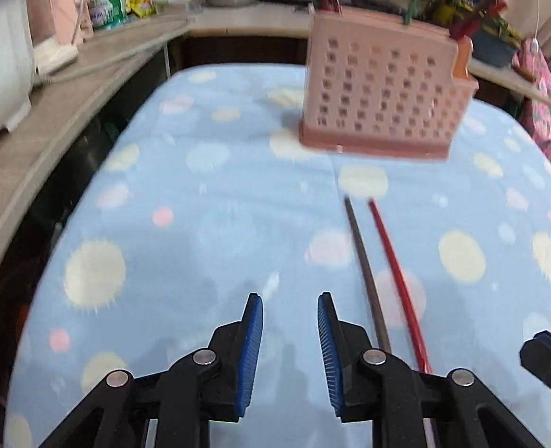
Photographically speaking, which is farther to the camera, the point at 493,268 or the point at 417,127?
the point at 417,127

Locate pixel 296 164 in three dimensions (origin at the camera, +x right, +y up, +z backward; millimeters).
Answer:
(20, 60, -289)

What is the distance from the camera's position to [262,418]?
15.1cm

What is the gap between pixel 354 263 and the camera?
220mm

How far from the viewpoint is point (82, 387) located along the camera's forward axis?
14.9 cm

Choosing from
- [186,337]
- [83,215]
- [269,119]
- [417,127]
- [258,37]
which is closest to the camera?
[186,337]

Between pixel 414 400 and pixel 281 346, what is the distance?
5.25 inches

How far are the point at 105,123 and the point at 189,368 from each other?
0.58 metres

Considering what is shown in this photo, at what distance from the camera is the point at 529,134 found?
0.67 metres

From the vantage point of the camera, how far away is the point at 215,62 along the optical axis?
2.195 feet

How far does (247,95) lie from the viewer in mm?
380

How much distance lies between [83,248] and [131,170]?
3.89 inches

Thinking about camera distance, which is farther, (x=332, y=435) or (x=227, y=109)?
(x=227, y=109)

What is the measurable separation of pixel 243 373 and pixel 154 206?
209 mm

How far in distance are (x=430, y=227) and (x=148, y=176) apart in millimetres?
277

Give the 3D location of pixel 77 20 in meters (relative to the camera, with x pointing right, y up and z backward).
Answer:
(-0.423, 0.424, -0.397)

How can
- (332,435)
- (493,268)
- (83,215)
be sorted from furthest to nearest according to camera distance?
1. (83,215)
2. (493,268)
3. (332,435)

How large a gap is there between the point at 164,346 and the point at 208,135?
23.0 centimetres

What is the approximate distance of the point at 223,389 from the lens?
7.0 centimetres

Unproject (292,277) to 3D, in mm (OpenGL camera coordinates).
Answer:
(12, -39, -212)

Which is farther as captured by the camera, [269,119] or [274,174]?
[269,119]

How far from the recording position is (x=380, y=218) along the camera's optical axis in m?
0.24

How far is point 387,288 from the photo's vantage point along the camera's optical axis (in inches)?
8.12
